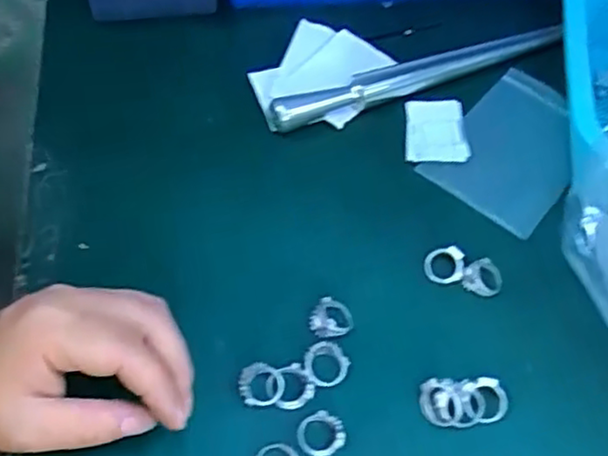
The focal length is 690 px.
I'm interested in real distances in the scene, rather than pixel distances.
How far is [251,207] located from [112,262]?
0.089 meters

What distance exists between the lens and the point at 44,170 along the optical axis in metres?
0.416

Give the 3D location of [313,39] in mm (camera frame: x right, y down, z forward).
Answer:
(7, -132, 482)

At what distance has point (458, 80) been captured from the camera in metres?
0.475

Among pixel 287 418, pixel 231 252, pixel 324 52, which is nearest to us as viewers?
pixel 287 418

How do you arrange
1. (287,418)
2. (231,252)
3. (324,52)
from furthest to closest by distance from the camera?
(324,52), (231,252), (287,418)

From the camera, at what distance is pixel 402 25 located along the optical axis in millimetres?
506

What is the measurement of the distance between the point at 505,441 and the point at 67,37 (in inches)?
15.07

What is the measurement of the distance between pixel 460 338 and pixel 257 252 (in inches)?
4.86

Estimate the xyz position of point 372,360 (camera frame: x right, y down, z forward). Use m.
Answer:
(0.036, 0.070, 0.362)

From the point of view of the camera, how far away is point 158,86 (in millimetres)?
463

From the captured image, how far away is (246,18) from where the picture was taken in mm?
504

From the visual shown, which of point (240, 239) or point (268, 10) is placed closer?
point (240, 239)

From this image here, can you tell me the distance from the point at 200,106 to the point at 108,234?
0.112m

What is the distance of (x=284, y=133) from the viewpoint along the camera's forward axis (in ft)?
1.464

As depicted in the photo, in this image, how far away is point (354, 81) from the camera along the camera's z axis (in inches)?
17.75

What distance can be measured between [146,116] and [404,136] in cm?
17.0

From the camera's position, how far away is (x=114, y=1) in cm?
47.6

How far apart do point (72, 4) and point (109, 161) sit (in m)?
0.134

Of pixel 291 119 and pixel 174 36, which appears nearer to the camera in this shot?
pixel 291 119

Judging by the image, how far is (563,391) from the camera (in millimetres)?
370

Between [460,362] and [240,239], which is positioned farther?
[240,239]

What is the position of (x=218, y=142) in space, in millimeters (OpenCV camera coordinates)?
(-56, -56, 449)
